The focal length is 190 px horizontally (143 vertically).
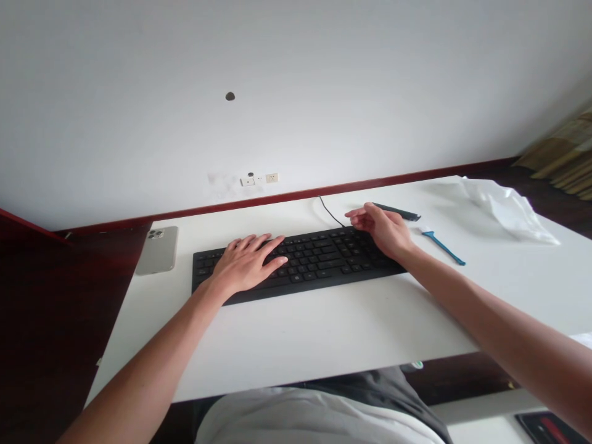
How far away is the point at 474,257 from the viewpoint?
444mm

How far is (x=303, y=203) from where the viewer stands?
0.531m

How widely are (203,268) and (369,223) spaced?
358 mm

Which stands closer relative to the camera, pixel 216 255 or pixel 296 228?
pixel 216 255

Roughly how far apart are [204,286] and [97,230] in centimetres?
197.0

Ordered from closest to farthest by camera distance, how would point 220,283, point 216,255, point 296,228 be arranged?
point 220,283 < point 216,255 < point 296,228

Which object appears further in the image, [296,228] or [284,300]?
[296,228]

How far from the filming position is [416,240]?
1.481ft

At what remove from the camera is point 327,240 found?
0.421 m

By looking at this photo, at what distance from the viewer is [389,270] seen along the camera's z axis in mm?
382

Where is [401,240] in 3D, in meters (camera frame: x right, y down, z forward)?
(0.166, 0.040, 0.345)

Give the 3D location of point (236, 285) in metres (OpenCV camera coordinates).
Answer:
(-0.098, 0.137, 0.299)

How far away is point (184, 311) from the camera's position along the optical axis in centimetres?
26.0

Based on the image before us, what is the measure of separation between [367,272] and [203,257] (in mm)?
321

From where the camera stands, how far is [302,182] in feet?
4.543

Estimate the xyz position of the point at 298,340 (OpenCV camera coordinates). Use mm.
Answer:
(1, 244, 304)

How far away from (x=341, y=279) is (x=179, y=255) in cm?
34.1

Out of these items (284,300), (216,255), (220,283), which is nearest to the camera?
(220,283)

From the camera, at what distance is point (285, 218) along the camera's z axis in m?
0.486

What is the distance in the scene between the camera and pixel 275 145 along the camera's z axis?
125.5cm

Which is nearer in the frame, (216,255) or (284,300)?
(284,300)

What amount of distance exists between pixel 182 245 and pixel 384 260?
16.92 inches

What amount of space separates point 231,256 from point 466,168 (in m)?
1.771
